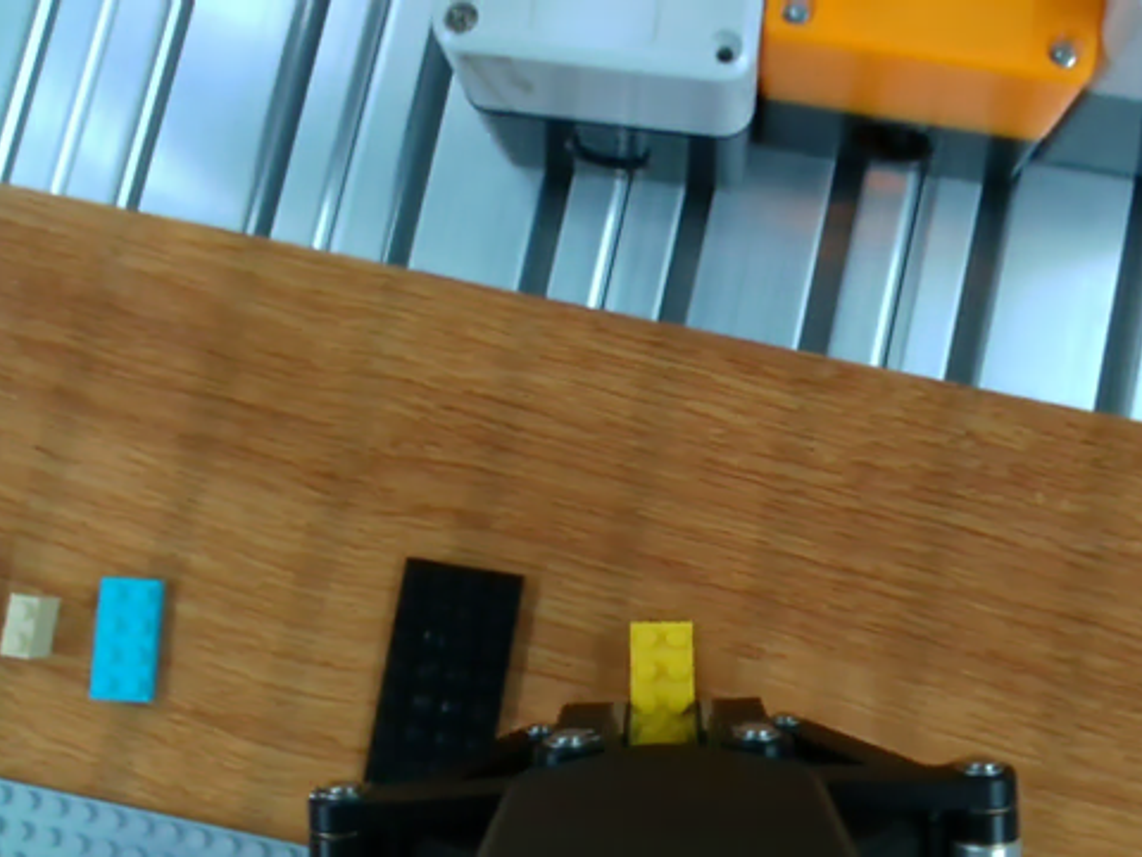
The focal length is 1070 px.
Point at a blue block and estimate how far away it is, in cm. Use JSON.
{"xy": [129, 615], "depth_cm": 28.7}
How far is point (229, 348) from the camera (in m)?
0.300
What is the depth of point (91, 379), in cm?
30.1
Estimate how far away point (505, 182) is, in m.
0.304
